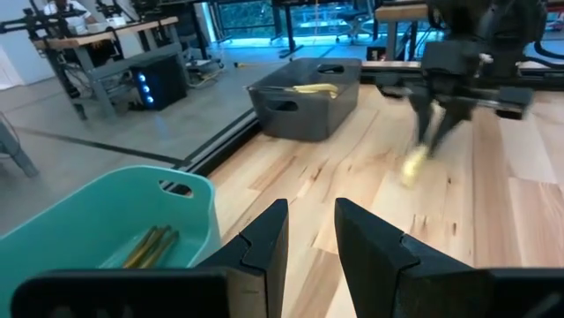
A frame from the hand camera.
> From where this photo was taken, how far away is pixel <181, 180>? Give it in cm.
26.7 cm from the camera.
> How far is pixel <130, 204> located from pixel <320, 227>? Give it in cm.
Around 19.9 cm.
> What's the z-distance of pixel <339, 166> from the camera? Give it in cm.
That's 38.6 cm.
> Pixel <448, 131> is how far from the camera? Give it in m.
That's 0.362 m.
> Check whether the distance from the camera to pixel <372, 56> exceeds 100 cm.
Yes.
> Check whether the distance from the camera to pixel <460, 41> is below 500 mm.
Yes.
